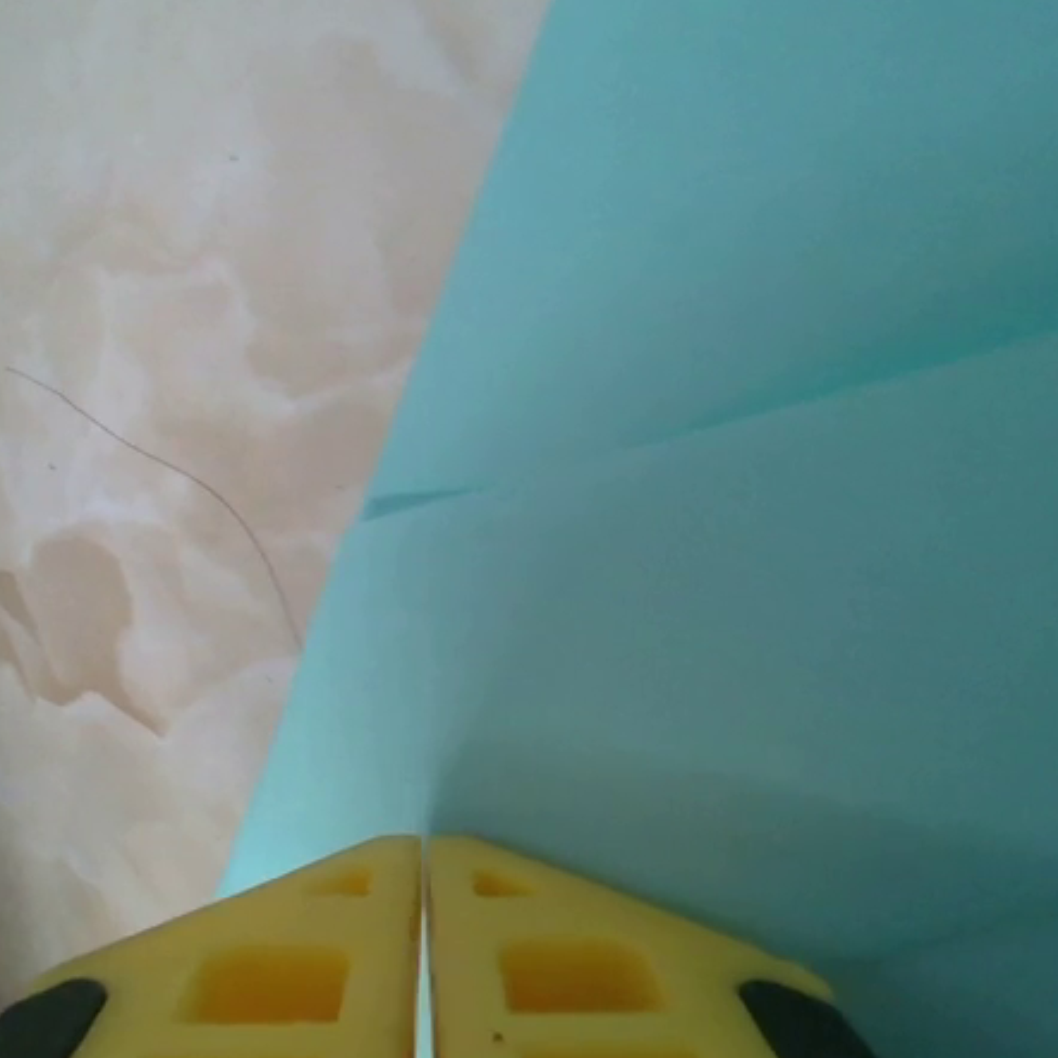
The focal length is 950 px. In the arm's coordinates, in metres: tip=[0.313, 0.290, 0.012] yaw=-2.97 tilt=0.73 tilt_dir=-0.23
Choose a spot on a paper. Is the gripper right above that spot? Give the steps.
Paper: at (805, 491)
Spot straight below the gripper: (442, 870)
Error right in the image ≈ 0.033 m
Error up in the image ≈ 0.042 m
Image right, in the arm's axes = (cos(yaw), sin(yaw)) = (cos(-2.97), sin(-2.97)) = (-0.985, -0.171)
Image up, in the arm's axes = (-sin(yaw), cos(yaw)) = (0.171, -0.985)
Move = error right * image right + error up * image up = 0.033 * (-0.985, -0.171) + 0.042 * (0.171, -0.985) = (-0.025, -0.047) m
Target = tip + move = (0.313, 0.290) + (-0.025, -0.047) = (0.288, 0.243) m
Distance to move = sqrt((-0.025)^2 + (-0.047)^2) = 0.053 m
Lined up (within 0.02 m)? 0.053 >= 0.02, so no
